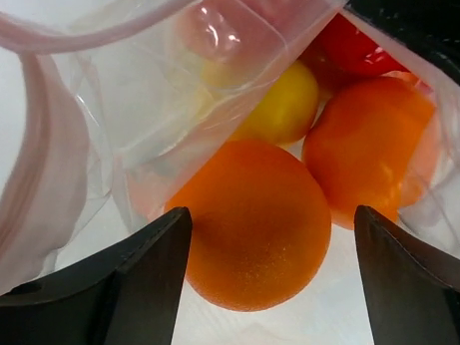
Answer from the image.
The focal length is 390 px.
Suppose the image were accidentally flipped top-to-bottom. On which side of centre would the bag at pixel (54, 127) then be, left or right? Left.
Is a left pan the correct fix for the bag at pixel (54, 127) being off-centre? Yes.
